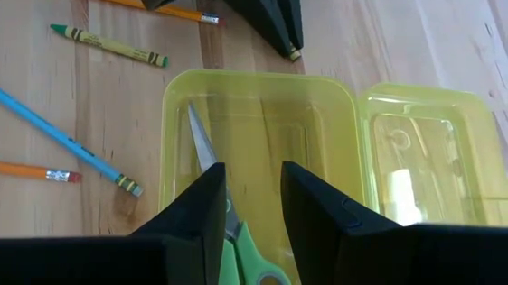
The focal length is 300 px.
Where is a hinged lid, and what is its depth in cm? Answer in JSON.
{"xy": [422, 155], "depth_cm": 25.9}
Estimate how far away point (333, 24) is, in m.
0.28
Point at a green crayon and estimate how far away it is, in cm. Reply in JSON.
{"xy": [108, 45], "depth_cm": 23.1}
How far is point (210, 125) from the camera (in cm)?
23.2
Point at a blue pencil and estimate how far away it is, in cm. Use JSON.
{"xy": [29, 118], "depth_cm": 20.9}
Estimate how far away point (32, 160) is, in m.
0.21
